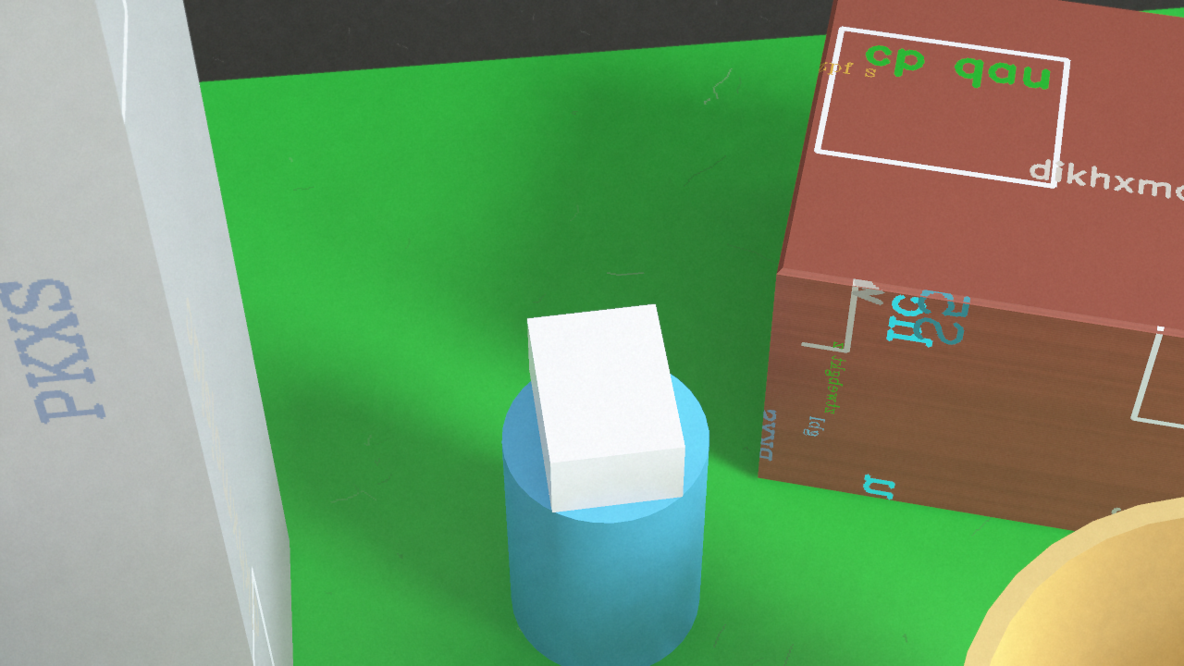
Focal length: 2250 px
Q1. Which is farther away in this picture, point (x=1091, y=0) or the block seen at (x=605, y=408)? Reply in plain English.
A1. Between point (x=1091, y=0) and the block seen at (x=605, y=408), the object deeper in the scene is point (x=1091, y=0).

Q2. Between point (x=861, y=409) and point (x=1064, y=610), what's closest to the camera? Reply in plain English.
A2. From the camera's viewpoint, the closer of point (x=861, y=409) and point (x=1064, y=610) is point (x=1064, y=610).

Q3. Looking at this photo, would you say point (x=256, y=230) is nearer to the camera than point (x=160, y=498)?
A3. Nope

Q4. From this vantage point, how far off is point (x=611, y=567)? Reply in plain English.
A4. The distance from the camera to point (x=611, y=567) is 33.7 cm.

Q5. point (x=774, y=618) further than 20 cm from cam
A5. Yep

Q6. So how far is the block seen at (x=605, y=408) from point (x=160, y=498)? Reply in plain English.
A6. A string stretched from the block seen at (x=605, y=408) to point (x=160, y=498) would measure 8.0 cm.

